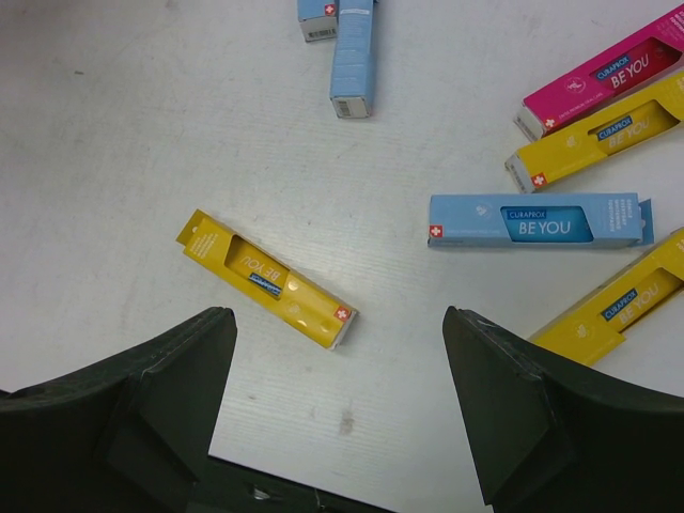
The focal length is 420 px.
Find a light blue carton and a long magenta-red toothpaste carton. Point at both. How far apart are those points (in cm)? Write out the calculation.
Light blue carton: pixel (611, 221), depth ≈ 31.7 cm
Long magenta-red toothpaste carton: pixel (649, 53), depth ≈ 34.2 cm
Gap in the image plane ≈ 14.8 cm
Depth gap = 34.2 − 31.7 = 2.5 cm
Total distance = √(gap in the image plane² + depth gap²) = √(14.8² + 2.5²) = 15.0 cm
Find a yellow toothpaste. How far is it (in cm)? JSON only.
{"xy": [590, 330], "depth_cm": 30.3}
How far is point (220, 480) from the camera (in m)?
0.364
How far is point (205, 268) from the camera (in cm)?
36.6
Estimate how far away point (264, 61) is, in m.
0.432
